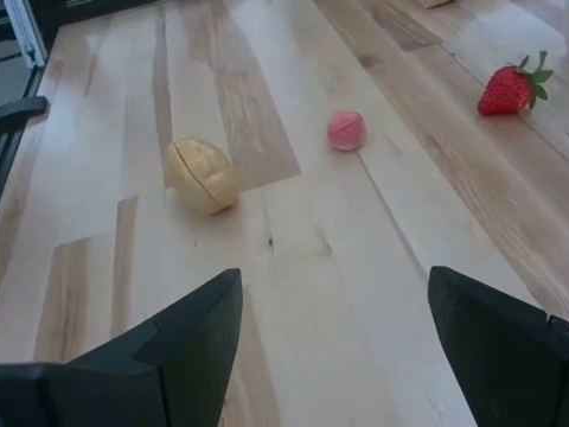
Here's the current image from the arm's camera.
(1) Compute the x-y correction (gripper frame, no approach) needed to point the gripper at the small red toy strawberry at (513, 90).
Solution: 0.139 m right / 0.044 m up
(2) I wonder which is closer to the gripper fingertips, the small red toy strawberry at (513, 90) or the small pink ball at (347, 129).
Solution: small pink ball
